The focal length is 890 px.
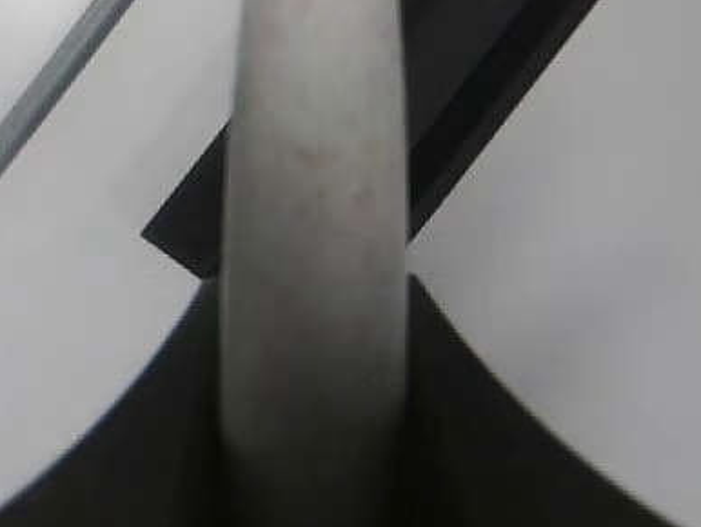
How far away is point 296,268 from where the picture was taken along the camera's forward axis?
0.278 feet

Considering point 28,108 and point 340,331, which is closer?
point 340,331

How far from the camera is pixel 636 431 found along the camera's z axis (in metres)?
0.386

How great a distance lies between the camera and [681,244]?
36.7 cm

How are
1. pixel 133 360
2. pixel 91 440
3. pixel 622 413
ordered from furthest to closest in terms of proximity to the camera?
pixel 622 413, pixel 133 360, pixel 91 440

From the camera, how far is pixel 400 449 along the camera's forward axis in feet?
0.302

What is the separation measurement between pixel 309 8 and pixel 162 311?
27.7cm

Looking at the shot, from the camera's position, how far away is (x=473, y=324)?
0.365 metres

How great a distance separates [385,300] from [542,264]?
283 millimetres

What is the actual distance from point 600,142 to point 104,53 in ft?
0.637

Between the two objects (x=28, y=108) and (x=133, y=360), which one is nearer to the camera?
(x=28, y=108)

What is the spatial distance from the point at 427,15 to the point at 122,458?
249 mm

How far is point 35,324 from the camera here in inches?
13.53

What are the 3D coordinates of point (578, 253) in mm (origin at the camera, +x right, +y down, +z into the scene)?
(91, -4, 362)

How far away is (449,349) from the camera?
3.85 inches

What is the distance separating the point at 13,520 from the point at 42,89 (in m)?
0.274

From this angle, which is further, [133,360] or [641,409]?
[641,409]

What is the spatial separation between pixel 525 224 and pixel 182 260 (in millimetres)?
136

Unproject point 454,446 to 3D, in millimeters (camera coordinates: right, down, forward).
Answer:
(9, 16, 81)

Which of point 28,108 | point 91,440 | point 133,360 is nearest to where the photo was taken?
point 91,440

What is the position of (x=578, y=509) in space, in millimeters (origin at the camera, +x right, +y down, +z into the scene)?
(17, 19, 72)

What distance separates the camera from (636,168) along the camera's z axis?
0.356 meters

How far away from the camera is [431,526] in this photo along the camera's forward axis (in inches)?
3.01
